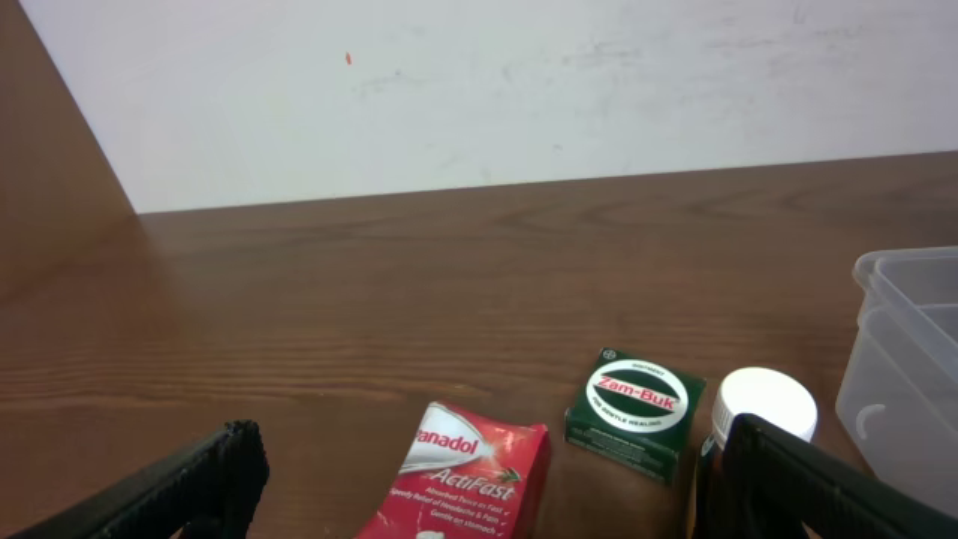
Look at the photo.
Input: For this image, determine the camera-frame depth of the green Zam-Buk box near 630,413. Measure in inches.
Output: 11 in or so.
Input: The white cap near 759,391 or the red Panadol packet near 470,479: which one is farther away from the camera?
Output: The red Panadol packet is farther.
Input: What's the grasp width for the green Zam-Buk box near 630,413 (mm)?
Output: Just about 60 mm.
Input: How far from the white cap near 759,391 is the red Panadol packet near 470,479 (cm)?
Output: roughly 13 cm
